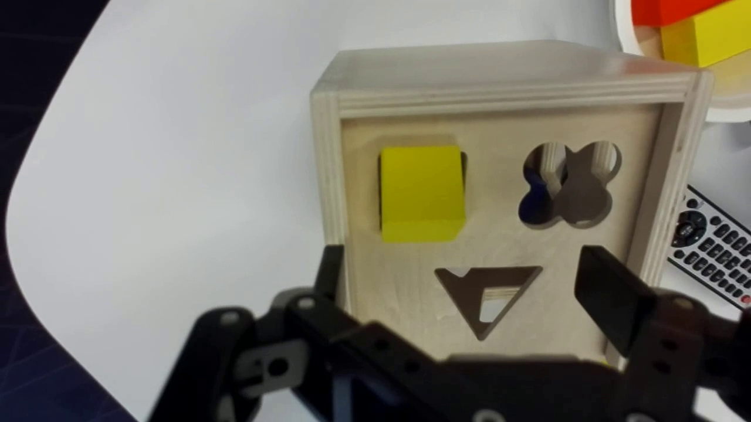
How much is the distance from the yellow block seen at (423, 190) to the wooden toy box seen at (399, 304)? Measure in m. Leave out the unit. 0.063
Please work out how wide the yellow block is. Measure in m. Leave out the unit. 0.031
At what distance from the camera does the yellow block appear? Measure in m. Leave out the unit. 0.159
